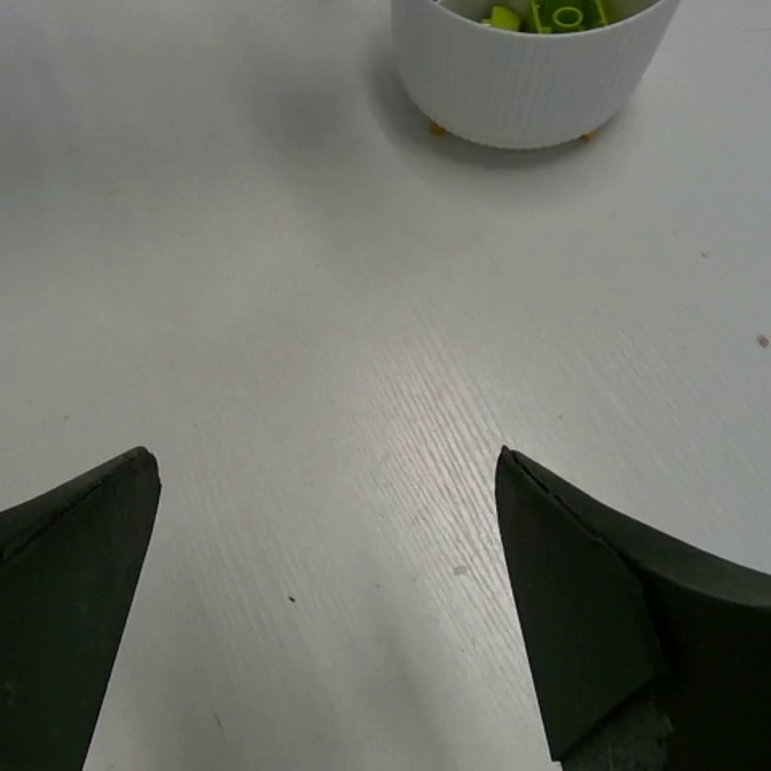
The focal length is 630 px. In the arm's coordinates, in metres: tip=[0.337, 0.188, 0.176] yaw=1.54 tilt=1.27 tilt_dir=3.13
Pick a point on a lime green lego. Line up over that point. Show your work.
Lime green lego: pixel (509, 23)
Where the gripper would land: (357, 556)
Offset right in the image ~ 0.079 m
Offset up in the image ~ 0.248 m
Image right, in the arm's axes = (cos(yaw), sin(yaw)) = (cos(1.54), sin(1.54)) = (0.031, 1.000)
Image up, in the arm's axes = (-sin(yaw), cos(yaw)) = (-1.000, 0.031)
Move = offset right * image right + offset up * image up = 0.079 * (0.031, 1.000) + 0.248 * (-1.000, 0.031) = (-0.246, 0.087) m
Target = tip + move = (0.337, 0.188) + (-0.246, 0.087) = (0.091, 0.275) m
Length of the move = sqrt((-0.246)**2 + 0.087**2) = 0.261 m
Lined up already (within 0.02 m)? 0.261 >= 0.02, so no
